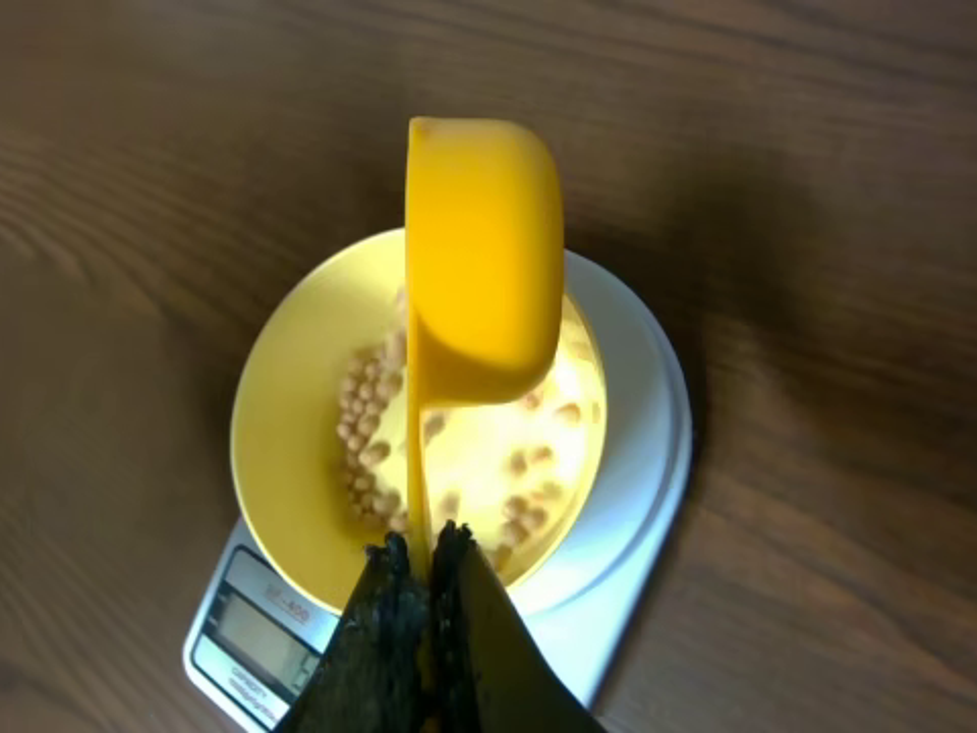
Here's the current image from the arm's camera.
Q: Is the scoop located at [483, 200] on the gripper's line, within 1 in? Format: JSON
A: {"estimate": false}
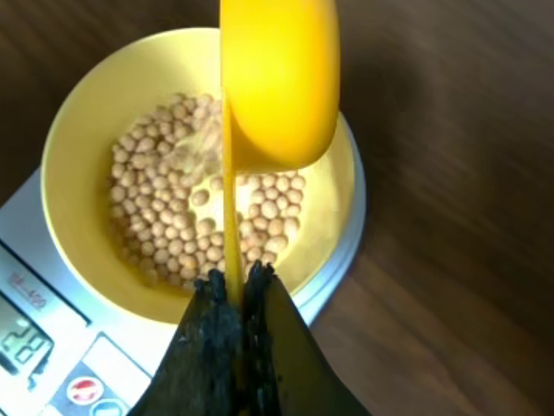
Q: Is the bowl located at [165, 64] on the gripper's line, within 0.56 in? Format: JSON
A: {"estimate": false}
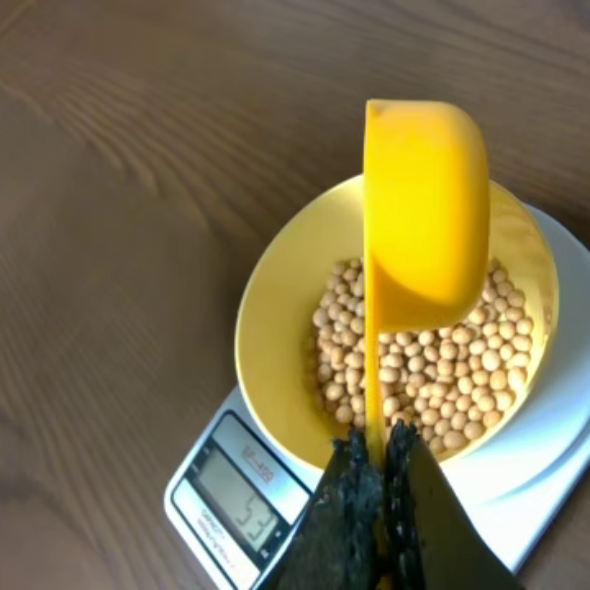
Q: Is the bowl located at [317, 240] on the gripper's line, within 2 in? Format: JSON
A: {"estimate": true}
